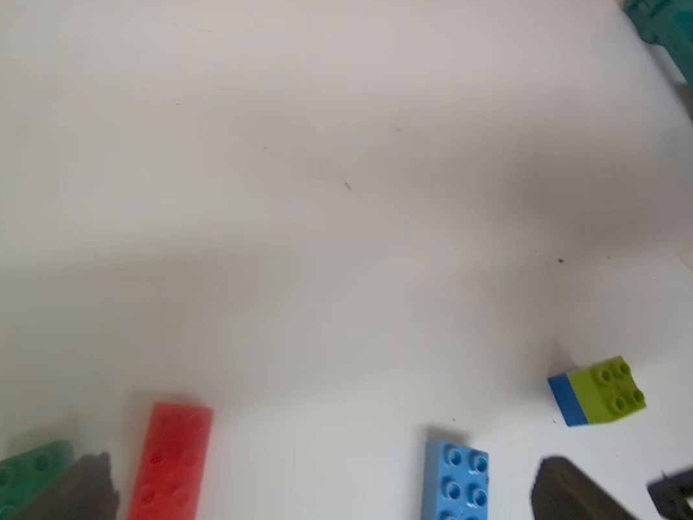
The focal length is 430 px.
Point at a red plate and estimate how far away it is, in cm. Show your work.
Position in the image: (168, 479)
Endpoints: (136, 475), (201, 486)
Apparent size = √((201 - 136)² + (486 - 475)²) = 66 px
True size ≈ 3.2 cm
Distance = focal length × true size / apparent size = 430 × 3.2 / 66 = 20.8 cm
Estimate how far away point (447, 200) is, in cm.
35.2
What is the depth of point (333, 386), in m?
0.27
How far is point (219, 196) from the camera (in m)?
0.31
